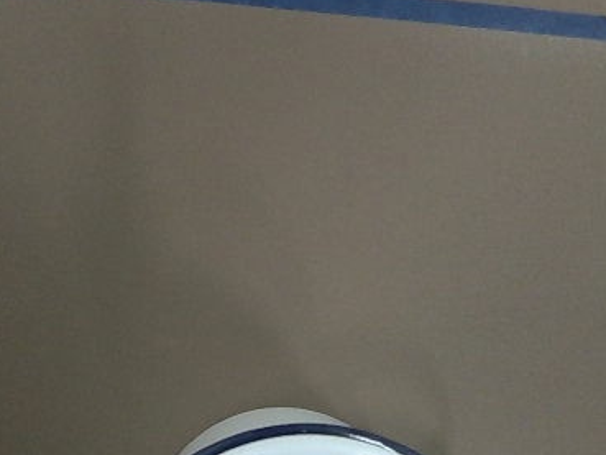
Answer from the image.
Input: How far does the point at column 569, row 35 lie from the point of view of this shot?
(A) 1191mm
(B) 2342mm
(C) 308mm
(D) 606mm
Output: C
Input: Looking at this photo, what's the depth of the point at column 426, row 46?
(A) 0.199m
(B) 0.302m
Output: B
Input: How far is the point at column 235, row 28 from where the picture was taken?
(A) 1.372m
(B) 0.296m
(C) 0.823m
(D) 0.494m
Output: B
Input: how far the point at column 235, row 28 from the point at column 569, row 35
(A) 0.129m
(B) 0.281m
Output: A
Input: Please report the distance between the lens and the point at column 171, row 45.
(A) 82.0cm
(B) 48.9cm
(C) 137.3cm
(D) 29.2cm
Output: D
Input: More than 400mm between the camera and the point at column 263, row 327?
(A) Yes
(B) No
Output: B
